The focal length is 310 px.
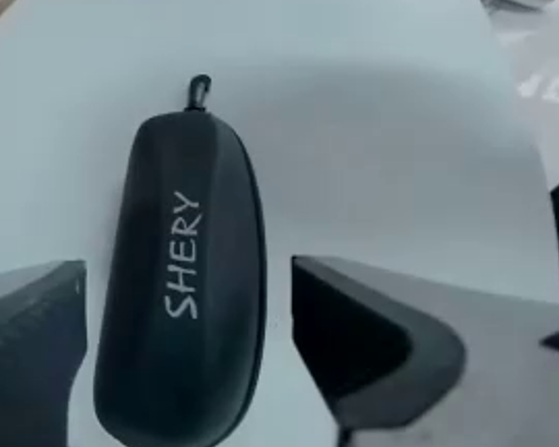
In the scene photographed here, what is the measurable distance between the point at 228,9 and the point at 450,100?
0.20 metres

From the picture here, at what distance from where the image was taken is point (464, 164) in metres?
0.19

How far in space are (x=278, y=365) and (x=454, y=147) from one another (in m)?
0.16

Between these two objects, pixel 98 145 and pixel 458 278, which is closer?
pixel 458 278

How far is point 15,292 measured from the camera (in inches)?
2.24

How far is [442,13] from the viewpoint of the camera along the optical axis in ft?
0.74

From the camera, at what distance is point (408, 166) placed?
18.8cm

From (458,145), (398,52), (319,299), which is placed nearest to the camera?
(319,299)

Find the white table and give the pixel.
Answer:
(413, 133)

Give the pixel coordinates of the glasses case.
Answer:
(183,280)

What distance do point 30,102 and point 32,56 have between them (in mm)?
77

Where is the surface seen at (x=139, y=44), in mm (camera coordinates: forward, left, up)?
(225, 121, 155)

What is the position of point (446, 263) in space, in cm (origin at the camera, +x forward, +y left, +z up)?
(17.2, -8.7, -2.5)

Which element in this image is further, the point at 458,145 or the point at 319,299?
the point at 458,145

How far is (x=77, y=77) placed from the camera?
0.708 feet

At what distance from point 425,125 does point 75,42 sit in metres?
0.32

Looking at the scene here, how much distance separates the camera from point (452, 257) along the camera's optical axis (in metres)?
0.17

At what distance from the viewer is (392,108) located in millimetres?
200

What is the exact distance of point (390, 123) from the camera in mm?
196
